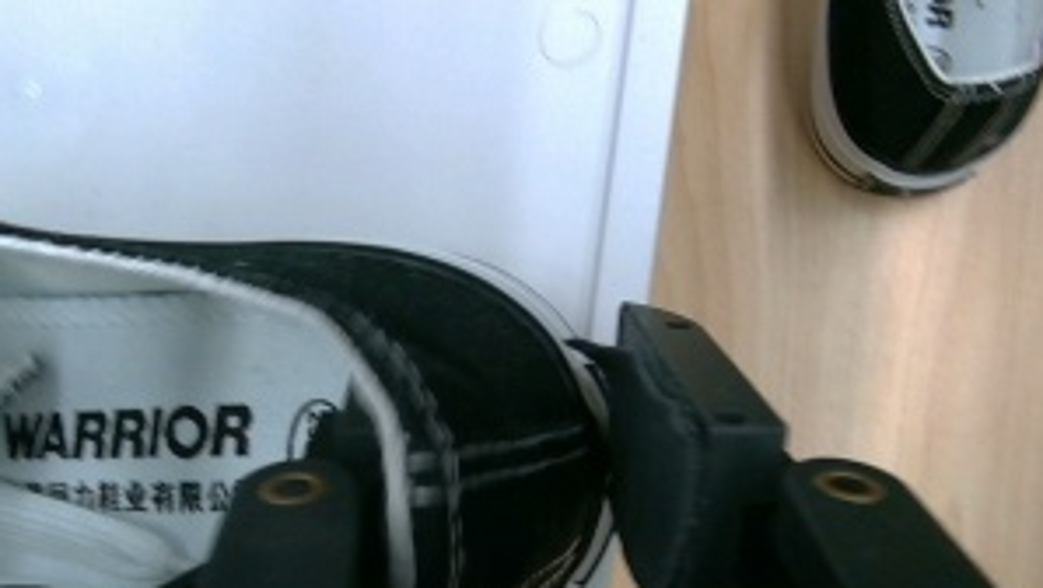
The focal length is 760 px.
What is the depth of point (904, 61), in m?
0.219
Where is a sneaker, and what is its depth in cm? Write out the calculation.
Pixel: (890, 61)
Edge pixels: (813, 82), (1041, 82)
Apparent size = 1041 - 813 = 228 px
True size ≈ 6.9 cm
Depth = focal length · true size / apparent size = 760 · 6.9 / 228 = 23.0 cm
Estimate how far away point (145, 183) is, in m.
0.164
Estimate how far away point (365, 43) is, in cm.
15.0
